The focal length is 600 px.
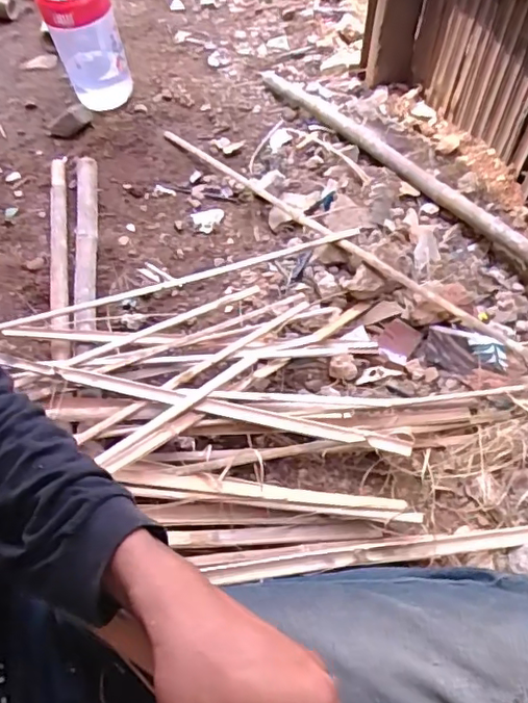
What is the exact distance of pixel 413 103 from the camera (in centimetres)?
138.4

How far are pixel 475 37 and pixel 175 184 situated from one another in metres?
0.69

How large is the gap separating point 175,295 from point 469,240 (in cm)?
56.6

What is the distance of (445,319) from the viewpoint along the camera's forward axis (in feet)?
3.31

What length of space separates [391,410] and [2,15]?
5.842 feet

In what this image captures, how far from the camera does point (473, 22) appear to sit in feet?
3.94

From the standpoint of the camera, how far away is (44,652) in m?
0.42

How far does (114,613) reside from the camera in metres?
0.35

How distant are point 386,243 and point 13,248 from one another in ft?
2.43

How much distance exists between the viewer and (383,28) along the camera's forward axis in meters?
1.45

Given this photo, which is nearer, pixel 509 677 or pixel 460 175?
pixel 509 677

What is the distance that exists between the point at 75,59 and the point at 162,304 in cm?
77.5

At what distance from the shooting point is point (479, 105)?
122.6 cm

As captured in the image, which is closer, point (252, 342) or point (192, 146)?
point (252, 342)

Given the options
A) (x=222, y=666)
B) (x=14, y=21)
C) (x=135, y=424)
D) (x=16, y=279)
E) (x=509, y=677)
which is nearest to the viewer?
(x=222, y=666)

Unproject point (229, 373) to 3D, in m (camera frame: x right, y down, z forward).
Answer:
(-0.054, 0.036, 0.948)

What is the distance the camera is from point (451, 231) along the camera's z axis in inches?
44.96

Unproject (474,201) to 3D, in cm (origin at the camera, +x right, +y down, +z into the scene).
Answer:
(41.2, -29.5, 117.3)

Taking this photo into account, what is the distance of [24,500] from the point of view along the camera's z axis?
358mm

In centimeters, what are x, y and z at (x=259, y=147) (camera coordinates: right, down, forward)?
(-0.9, -47.3, 138.9)

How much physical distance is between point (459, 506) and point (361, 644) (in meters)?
0.54

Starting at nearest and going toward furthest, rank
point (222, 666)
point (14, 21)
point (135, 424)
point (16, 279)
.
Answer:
point (222, 666), point (135, 424), point (16, 279), point (14, 21)

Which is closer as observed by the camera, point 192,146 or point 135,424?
point 135,424
